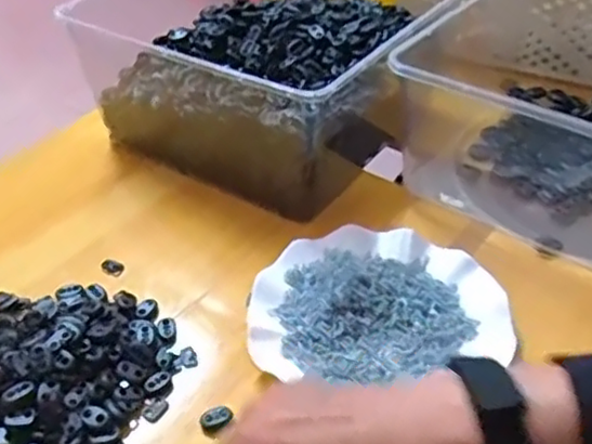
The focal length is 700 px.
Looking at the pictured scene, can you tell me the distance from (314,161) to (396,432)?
30.6 centimetres

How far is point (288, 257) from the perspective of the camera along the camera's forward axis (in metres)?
0.561

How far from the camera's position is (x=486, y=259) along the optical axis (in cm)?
60.8

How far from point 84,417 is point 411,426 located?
232 millimetres

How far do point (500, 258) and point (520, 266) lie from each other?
0.055 ft

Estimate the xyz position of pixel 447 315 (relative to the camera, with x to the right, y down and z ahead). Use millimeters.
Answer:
(112, 69, 526)

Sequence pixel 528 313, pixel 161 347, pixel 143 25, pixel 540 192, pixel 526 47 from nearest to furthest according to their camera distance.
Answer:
pixel 161 347
pixel 528 313
pixel 540 192
pixel 526 47
pixel 143 25

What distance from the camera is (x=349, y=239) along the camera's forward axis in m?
0.580

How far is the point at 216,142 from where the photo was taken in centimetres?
61.9

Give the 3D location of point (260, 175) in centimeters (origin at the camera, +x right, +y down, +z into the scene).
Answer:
(-3.2, -4.1, 62.1)

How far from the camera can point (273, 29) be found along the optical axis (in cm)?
72.7

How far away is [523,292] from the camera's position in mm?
583

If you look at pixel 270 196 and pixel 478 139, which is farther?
pixel 478 139

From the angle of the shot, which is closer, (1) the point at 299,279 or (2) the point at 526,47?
(1) the point at 299,279

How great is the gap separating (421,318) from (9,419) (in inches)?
11.49

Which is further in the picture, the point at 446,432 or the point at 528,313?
the point at 528,313

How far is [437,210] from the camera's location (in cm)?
63.9

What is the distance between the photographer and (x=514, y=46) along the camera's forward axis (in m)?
0.826

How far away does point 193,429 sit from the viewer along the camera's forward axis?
46.1 cm

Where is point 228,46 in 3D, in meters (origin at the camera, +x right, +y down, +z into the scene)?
(-0.070, -0.184, 0.721)

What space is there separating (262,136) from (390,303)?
0.176 m

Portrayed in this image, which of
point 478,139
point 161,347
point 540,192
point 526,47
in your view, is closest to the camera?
point 161,347

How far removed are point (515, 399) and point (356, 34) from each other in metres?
0.456
